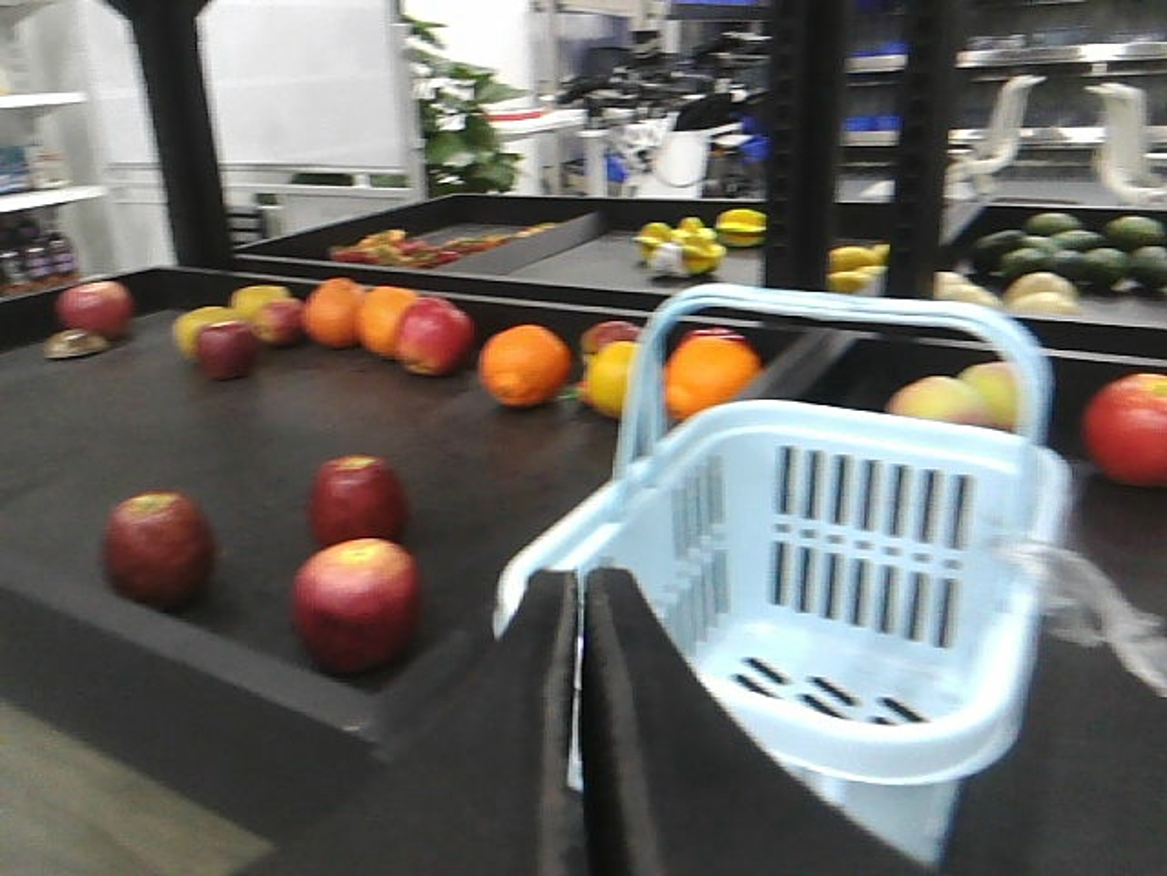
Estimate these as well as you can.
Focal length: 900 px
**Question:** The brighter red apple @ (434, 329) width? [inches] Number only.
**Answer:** 3.6

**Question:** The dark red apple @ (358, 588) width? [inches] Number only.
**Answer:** 3.0

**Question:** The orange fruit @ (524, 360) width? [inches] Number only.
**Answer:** 4.0

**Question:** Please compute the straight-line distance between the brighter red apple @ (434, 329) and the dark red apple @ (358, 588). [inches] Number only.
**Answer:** 23.0

